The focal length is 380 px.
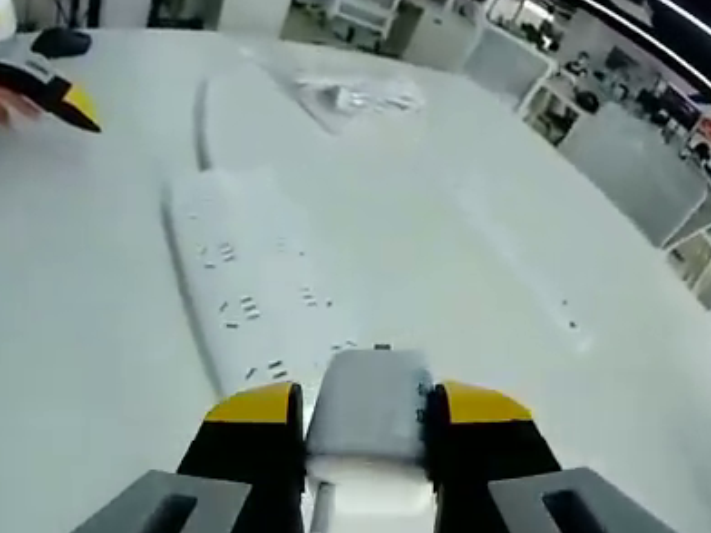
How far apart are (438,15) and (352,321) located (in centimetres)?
301.6

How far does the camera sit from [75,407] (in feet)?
0.548

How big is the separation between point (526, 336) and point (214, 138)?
382 millimetres

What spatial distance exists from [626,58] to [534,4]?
1.400 m

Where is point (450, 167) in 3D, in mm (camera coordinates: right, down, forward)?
(140, -144, 539)

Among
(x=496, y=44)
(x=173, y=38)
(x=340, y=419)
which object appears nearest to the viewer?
(x=340, y=419)

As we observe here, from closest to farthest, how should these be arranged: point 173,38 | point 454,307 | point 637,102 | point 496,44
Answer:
point 454,307 < point 173,38 < point 496,44 < point 637,102

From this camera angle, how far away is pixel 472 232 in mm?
437

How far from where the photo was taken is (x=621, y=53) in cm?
336.3

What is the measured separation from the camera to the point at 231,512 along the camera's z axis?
5.7 centimetres

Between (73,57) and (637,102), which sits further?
(637,102)

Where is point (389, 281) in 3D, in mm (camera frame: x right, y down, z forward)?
(29, 13, 332)

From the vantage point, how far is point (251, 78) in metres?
0.506

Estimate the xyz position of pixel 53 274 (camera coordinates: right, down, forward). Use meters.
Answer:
(-0.212, 0.013, 0.209)

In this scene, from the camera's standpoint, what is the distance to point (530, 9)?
3748 mm

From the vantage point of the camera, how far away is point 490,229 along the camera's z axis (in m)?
0.459

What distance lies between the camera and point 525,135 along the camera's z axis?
867 millimetres

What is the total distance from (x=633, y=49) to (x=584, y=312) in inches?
196.53

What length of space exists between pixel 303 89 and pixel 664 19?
494.6 cm

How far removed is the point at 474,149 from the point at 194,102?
466 mm

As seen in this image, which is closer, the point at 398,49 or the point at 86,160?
the point at 86,160

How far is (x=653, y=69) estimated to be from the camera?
316.6 centimetres

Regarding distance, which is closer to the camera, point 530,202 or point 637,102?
point 530,202
